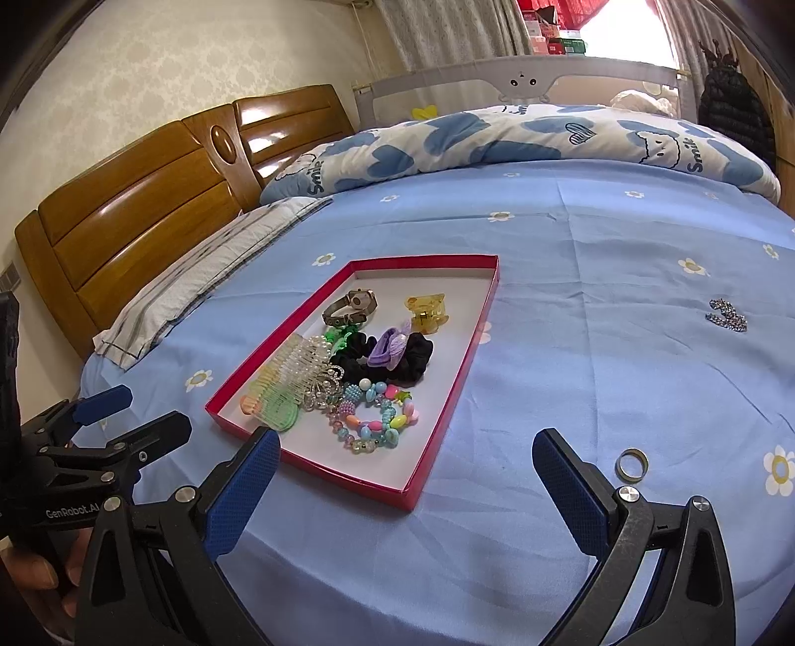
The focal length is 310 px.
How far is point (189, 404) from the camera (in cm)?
28.4
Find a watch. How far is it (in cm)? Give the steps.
Pixel: (360, 301)
Opposite edges: (322, 313), (376, 303)
Size in pixels = √((376 - 322)² + (313 - 303)²) = 55 px
Real size ≈ 6.4 cm
Depth = focal length × real size / size in pixels = 310 × 6.4 / 55 = 36.1 cm
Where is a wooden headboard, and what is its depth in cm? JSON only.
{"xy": [164, 198], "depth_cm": 71.9}
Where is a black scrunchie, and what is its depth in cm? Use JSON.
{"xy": [407, 373], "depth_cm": 23.9}
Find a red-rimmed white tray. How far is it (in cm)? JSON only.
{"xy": [393, 476], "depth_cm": 18.5}
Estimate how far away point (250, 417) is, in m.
0.252
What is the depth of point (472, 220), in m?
0.490
